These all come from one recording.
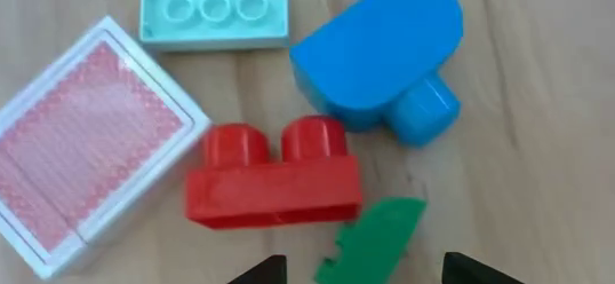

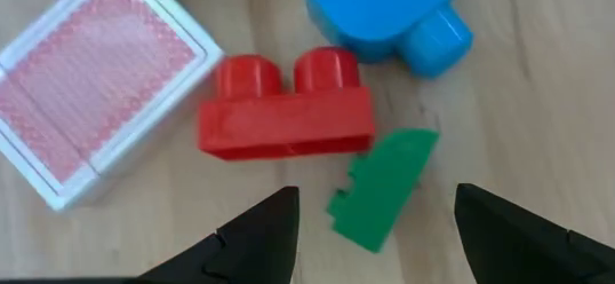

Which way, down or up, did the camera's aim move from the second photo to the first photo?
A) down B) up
B)

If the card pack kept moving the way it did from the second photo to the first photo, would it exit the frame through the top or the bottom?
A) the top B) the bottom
B)

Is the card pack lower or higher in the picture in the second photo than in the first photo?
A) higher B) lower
A)

